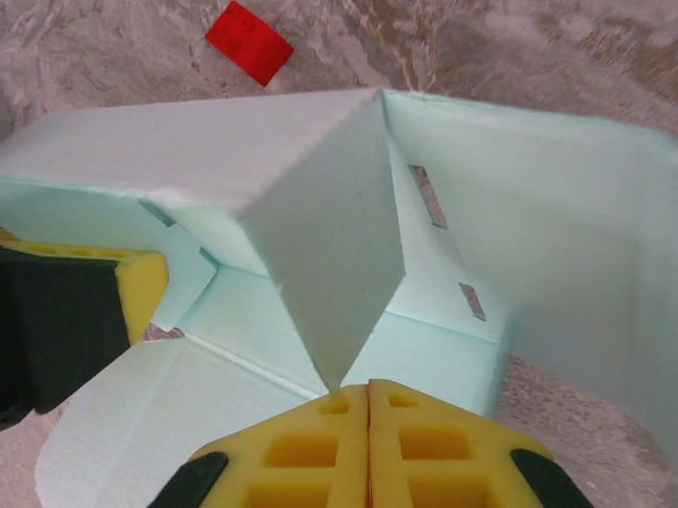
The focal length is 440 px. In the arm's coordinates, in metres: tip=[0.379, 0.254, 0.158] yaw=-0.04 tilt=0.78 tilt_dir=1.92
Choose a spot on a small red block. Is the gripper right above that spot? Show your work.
Small red block: pixel (249, 41)
Spot straight below the gripper: (466, 376)
Offset right in the picture ~ -0.115 m
Offset up in the picture ~ 0.205 m
Picture right, in the arm's axes = (cos(yaw), sin(yaw)) = (cos(-0.04), sin(-0.04)) = (0.999, -0.040)
Picture up, in the arm's axes = (-sin(yaw), cos(yaw)) = (0.040, 0.999)
Move = offset right * picture right + offset up * picture up = -0.115 * (0.999, -0.040) + 0.205 * (0.040, 0.999) = (-0.107, 0.209) m
Target = tip + move = (0.379, 0.254) + (-0.107, 0.209) = (0.272, 0.463) m
Length of the move = sqrt((-0.107)**2 + 0.209**2) = 0.235 m
Lined up (within 0.02 m)? 0.235 >= 0.02, so no
